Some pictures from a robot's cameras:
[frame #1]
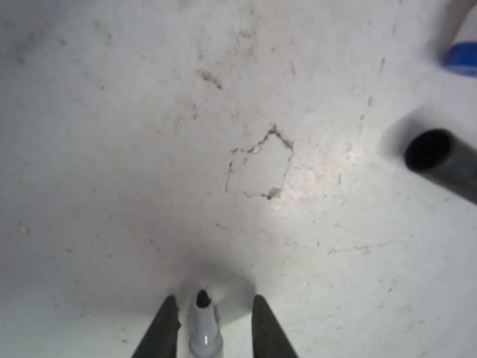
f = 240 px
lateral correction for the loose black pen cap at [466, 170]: Right.
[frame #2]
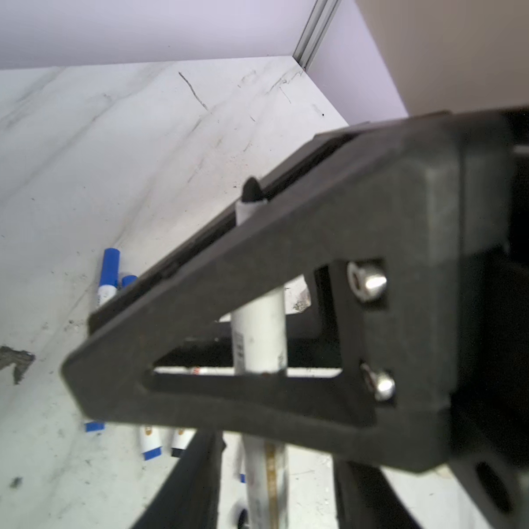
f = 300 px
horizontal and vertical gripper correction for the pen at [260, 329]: Left: 0.4cm, then up: 4.4cm.
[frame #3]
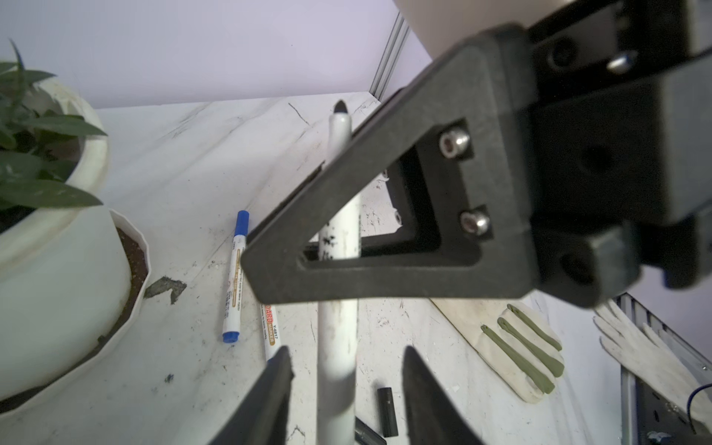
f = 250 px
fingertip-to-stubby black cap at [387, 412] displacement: Right: 3.5cm, then down: 15.7cm, then forward: 6.6cm.
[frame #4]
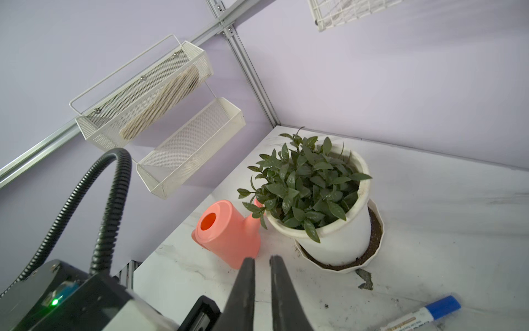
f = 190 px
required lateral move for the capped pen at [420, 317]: Right.
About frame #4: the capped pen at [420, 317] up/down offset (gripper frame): Down: 18.0cm.
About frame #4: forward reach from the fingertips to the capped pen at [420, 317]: 6.1cm.
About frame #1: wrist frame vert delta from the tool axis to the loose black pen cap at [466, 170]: Up: 5.7cm.
